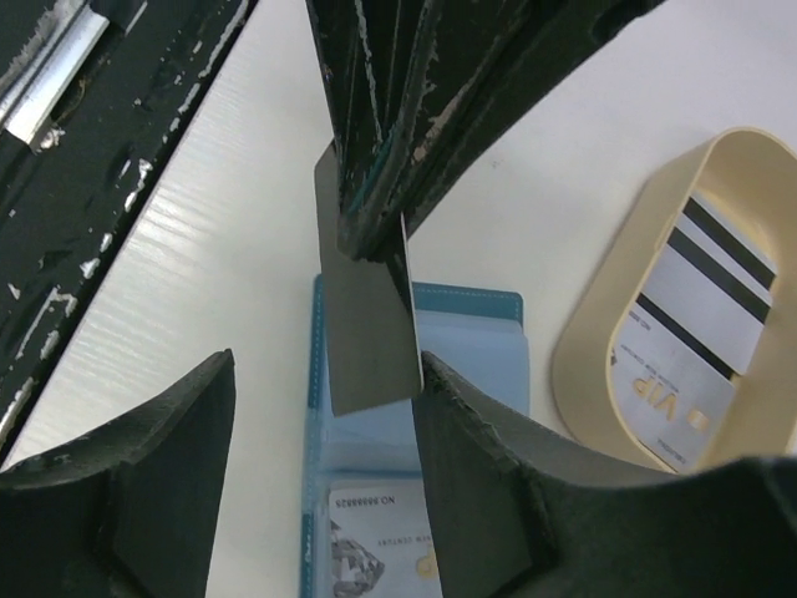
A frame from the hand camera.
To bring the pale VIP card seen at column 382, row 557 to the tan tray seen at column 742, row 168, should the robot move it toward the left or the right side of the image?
Right

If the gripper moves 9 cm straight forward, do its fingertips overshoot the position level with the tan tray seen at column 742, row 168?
No

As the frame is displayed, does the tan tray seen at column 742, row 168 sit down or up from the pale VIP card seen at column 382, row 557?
Up

